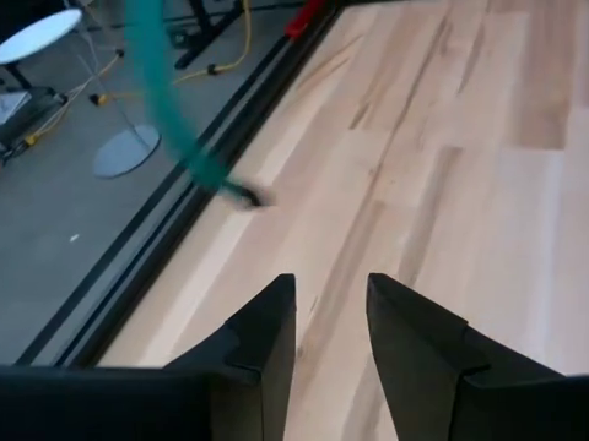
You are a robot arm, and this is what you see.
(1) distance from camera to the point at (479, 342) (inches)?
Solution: 2.6
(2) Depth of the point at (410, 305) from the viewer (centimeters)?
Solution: 8.2
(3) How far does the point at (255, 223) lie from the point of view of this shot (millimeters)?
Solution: 335
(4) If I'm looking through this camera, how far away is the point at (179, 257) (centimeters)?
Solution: 33.3
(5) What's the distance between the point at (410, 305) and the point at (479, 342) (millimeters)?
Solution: 17
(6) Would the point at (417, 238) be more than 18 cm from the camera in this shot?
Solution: Yes.
